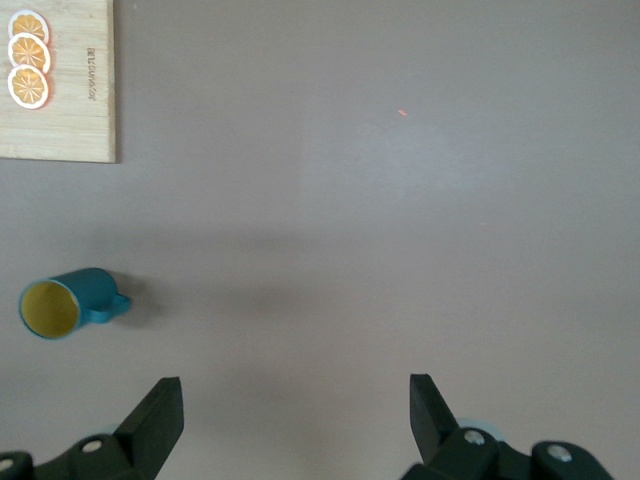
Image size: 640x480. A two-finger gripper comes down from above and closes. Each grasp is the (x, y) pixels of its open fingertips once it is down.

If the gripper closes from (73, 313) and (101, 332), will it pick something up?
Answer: Yes

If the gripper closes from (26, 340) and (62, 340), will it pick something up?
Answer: No

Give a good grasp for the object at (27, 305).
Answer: [[44, 277], [85, 329]]

